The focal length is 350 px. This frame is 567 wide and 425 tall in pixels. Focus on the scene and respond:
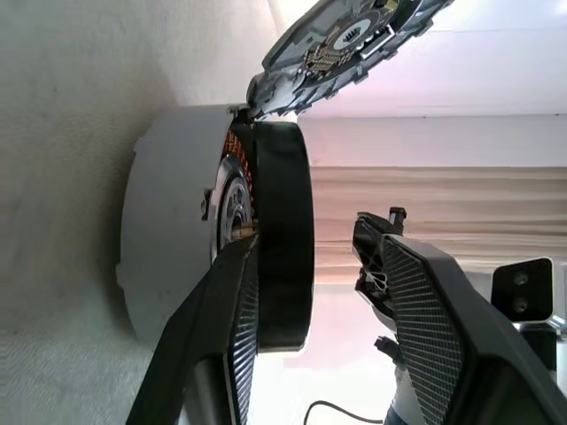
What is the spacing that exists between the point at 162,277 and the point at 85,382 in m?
0.032

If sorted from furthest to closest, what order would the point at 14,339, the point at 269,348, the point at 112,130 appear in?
1. the point at 269,348
2. the point at 112,130
3. the point at 14,339

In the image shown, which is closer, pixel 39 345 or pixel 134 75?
pixel 39 345

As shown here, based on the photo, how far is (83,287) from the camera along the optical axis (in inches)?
3.35

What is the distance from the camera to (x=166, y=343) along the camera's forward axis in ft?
0.217

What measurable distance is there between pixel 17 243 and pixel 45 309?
16 mm

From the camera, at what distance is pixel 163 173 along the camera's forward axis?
91 mm

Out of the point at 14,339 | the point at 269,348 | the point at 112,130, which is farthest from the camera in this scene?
the point at 269,348

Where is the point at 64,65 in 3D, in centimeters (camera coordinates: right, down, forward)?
(-4.9, -3.4, 7.8)

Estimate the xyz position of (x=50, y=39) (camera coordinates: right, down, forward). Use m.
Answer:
(-0.049, -0.038, 0.074)

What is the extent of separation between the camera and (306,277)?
0.369 ft

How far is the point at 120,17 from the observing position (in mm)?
99

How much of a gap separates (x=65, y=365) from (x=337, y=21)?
0.117m

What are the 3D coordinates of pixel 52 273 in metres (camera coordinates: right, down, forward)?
(-0.049, 0.012, 0.075)

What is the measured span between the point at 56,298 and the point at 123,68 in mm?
66

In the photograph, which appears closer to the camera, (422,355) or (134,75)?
(422,355)

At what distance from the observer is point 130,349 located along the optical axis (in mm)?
105

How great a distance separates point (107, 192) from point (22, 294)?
0.113 feet

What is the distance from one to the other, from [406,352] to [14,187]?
9.4 cm

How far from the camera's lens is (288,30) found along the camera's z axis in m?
0.093

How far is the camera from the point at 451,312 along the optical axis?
64 millimetres

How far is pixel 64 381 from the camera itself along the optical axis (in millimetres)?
79

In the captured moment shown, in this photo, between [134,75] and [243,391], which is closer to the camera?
[243,391]
